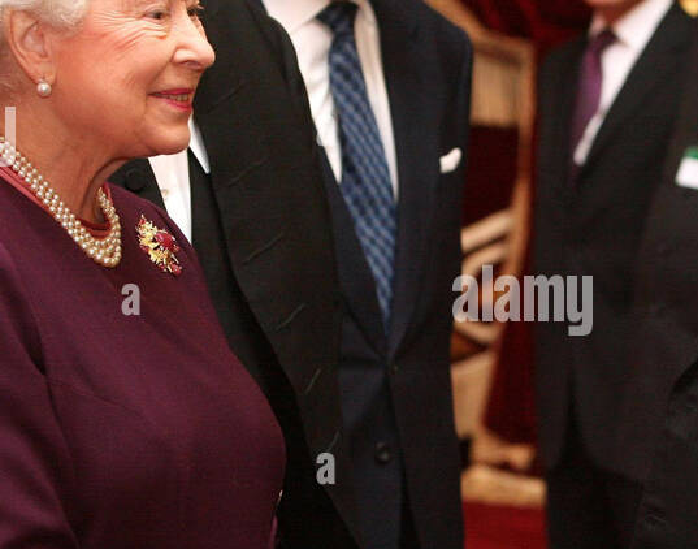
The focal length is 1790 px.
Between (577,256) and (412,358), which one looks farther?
(577,256)

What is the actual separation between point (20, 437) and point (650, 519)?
140 centimetres

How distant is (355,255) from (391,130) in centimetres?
26

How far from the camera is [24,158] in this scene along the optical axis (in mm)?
1883

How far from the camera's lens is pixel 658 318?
3921 millimetres

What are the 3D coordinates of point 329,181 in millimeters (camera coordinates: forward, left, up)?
(2894, 30, 148)

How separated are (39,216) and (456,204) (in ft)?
4.44

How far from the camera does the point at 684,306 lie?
3.86 metres

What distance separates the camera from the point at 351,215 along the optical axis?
2.92 meters

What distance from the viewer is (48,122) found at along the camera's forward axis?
1.91 meters

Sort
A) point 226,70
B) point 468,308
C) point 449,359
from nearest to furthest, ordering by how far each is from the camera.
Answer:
point 226,70 < point 449,359 < point 468,308

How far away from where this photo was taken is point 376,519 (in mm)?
2888

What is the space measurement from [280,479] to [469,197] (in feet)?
14.4

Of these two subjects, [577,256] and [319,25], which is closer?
[319,25]

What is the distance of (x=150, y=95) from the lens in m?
1.93

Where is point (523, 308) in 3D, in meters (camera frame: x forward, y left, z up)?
(5.77, -0.56, -0.11)

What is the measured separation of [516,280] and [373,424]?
3.24 m

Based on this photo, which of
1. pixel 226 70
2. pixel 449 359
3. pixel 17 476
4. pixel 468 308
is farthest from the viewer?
pixel 468 308

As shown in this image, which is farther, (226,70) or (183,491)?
(226,70)

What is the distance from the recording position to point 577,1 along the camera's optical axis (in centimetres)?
612

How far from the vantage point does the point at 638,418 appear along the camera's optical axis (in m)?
3.92

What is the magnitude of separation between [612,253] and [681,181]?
1.36 ft

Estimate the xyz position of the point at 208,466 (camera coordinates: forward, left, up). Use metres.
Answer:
(1.84, 0.14, -0.20)
